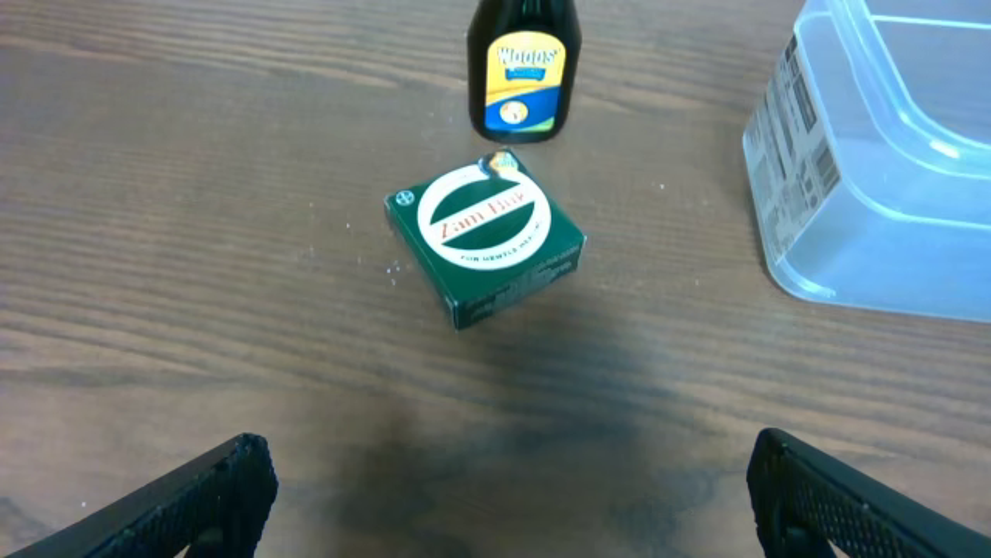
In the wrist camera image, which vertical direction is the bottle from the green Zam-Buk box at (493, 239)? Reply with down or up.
up
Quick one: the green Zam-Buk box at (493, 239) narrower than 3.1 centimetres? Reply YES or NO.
NO
